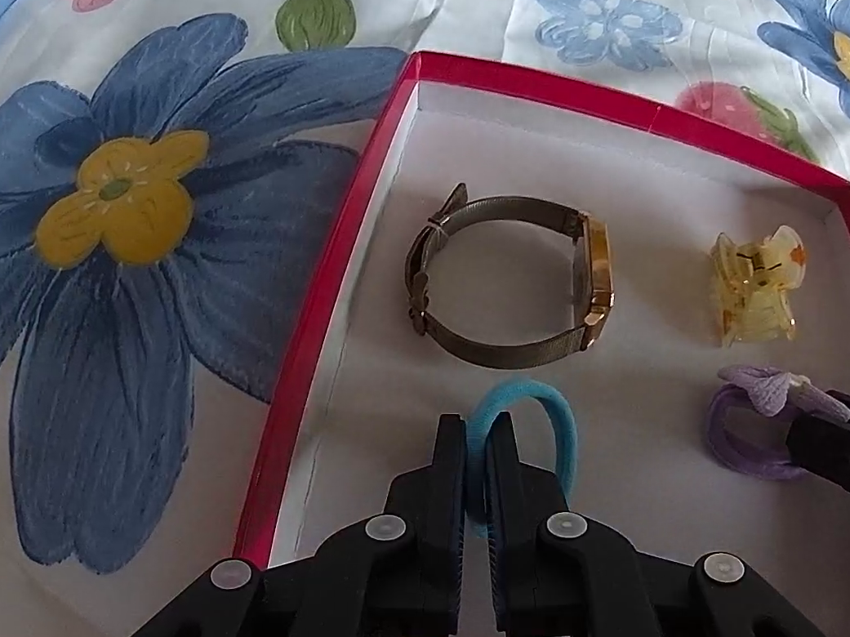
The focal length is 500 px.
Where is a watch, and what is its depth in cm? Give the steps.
Location: (594, 291)
Edges: (406, 261), (612, 303)
Size in the image = √((612 − 406)² + (303 − 261)²) = 210 px
Real size ≈ 6.0 cm
Distance = focal length × real size ÷ size in the image = 500 × 6.0 ÷ 210 = 14.3 cm
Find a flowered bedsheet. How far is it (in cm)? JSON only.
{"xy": [58, 303], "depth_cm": 13.8}
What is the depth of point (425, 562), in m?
0.073
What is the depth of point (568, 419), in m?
0.124
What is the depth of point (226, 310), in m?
0.142
